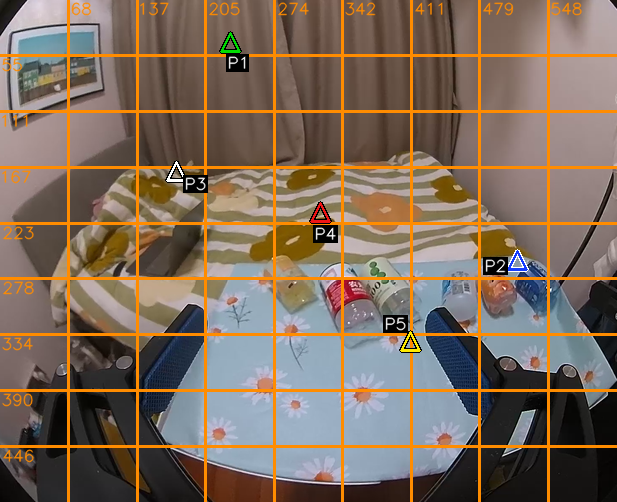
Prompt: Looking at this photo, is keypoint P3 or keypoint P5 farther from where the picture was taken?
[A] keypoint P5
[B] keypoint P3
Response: B

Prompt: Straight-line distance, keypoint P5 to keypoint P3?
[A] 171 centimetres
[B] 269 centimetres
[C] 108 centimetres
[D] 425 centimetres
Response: A

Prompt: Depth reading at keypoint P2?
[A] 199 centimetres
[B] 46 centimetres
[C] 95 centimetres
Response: B

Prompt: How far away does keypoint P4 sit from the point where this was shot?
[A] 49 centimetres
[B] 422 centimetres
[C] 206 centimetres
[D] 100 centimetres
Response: D

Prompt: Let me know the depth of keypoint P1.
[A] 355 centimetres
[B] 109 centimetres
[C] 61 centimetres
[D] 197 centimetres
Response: B

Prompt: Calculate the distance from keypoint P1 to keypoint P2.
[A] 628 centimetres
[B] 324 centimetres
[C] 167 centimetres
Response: C

